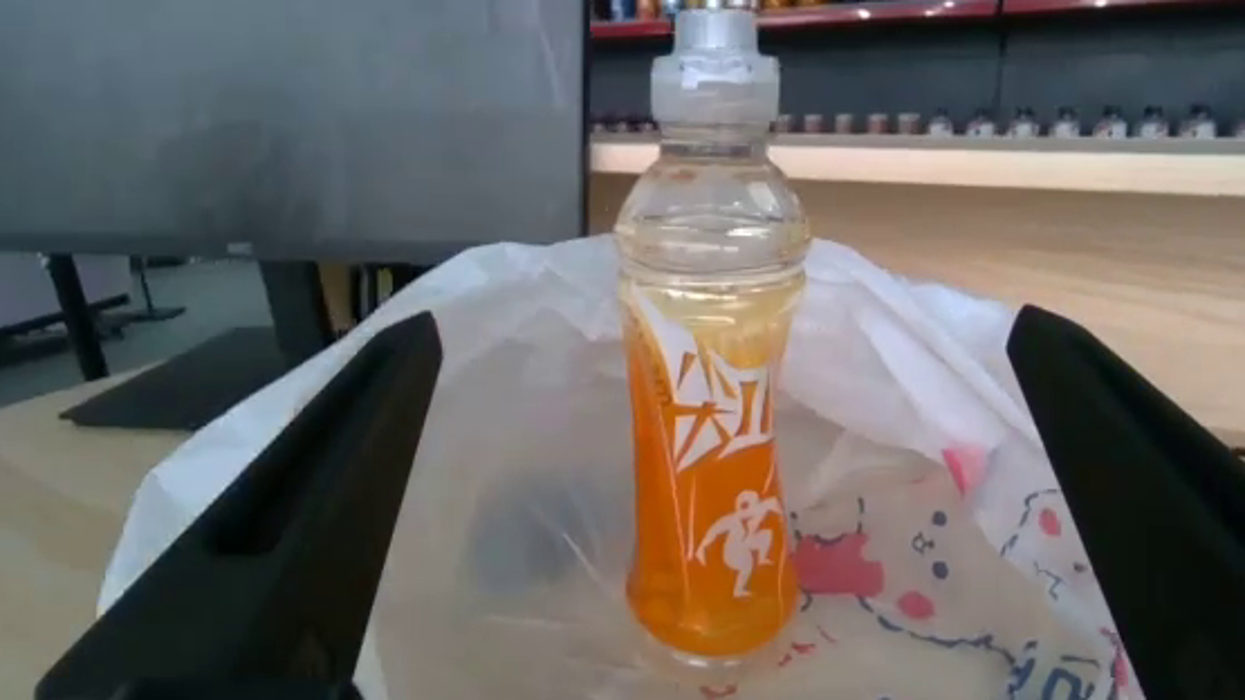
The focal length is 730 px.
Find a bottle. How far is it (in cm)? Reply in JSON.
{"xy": [712, 229], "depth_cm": 21.2}
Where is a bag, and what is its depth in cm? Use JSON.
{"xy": [952, 636], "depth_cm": 28.7}
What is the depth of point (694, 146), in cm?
21.6
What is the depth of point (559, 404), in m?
0.303
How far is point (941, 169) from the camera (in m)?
0.393
